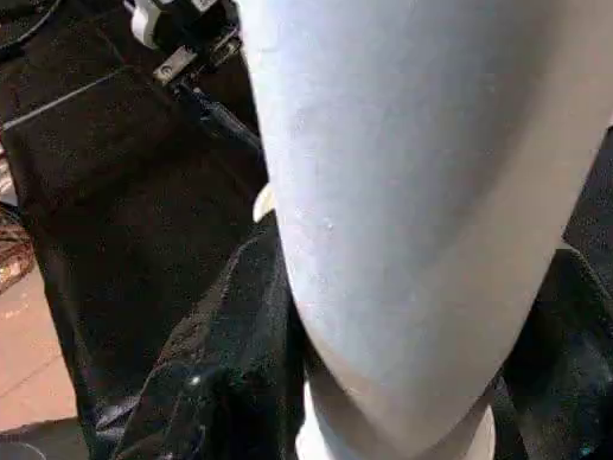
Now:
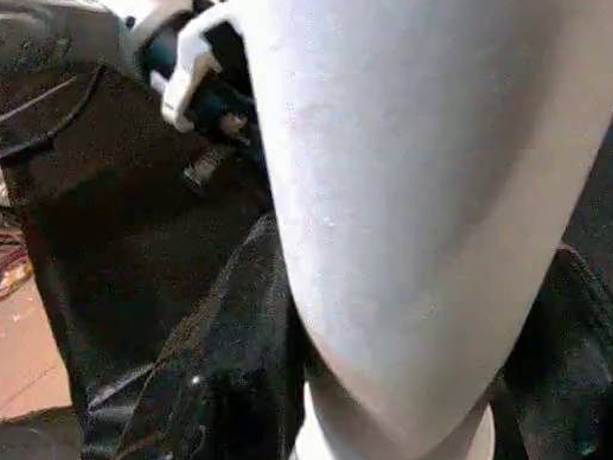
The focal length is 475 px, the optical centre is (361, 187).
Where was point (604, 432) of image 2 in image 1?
on the gripper
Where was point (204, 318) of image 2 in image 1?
on the gripper
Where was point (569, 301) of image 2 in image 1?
on the gripper
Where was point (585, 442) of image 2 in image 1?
on the gripper
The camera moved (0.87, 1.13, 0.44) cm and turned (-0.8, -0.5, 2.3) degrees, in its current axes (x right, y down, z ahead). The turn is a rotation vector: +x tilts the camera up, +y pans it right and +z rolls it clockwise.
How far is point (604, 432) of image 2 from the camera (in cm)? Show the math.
In image 1: it moves with the camera, so can't triangulate
Depth by eye ~ 6.2 cm
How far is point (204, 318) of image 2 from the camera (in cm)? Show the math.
In image 1: it moves with the camera, so can't triangulate
Depth by eye ~ 6.8 cm
